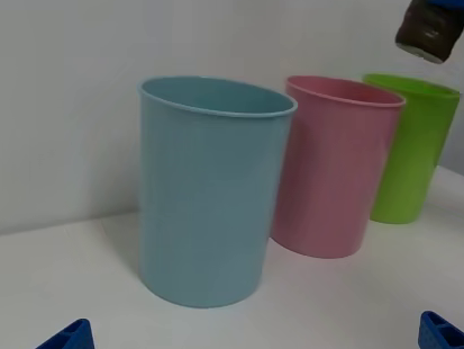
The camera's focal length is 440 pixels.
I'm curious how wide the light blue bin at (211, 170) is. No need to be exact.
Answer: 135 millimeters
Along whichever side is longest, how long is the light blue bin at (211, 170)? No need to be exact.
Answer: 255 millimeters
Calculate the distance from the pink bin at (337, 150) to the light blue bin at (211, 170). No need to be exact.
Answer: 180 millimeters
Quick one: depth of the light blue bin at (211, 170)? No need to be exact.
Answer: 392 millimeters
